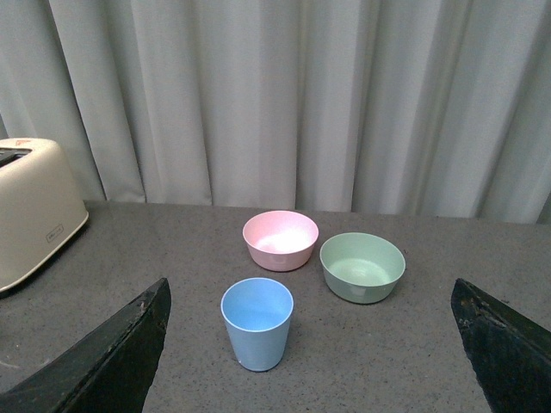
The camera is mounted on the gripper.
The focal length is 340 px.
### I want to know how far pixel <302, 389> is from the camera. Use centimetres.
36.7

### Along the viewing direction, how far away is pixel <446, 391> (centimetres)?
36.4

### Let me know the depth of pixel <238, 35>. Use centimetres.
53.4

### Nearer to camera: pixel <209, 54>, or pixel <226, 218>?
pixel <209, 54>

